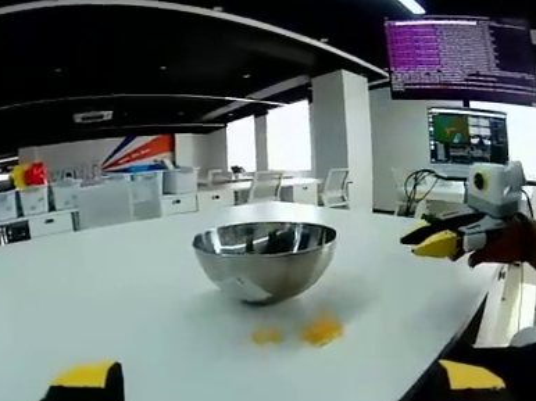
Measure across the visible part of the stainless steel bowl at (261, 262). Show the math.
Physical size ~ 15.5 cm
Edge pixels: (200, 262), (328, 262)
Size in pixels = 328 - 200 = 128 px
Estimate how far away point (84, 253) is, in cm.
66.8
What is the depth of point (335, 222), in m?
0.931
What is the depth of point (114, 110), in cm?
531.0
